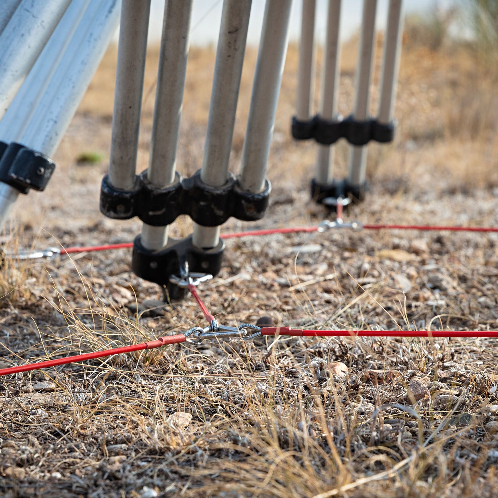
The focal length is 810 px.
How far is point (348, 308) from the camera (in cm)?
87.1
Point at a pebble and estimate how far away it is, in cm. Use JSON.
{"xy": [380, 376], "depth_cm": 73.4}
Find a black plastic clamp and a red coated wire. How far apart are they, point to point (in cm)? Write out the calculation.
Black plastic clamp: pixel (183, 201), depth ~ 78.0 cm
Red coated wire: pixel (201, 303), depth ~ 77.4 cm
Difference in the image plane ~ 10.0 cm
Depth difference = 78.0 - 77.4 = 0.6 cm
Straight-line distance = sqrt(difference in the image plane**2 + depth difference**2) = sqrt(10.0**2 + 0.6**2) = 10.0 cm
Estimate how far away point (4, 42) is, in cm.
75.5
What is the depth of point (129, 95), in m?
0.722
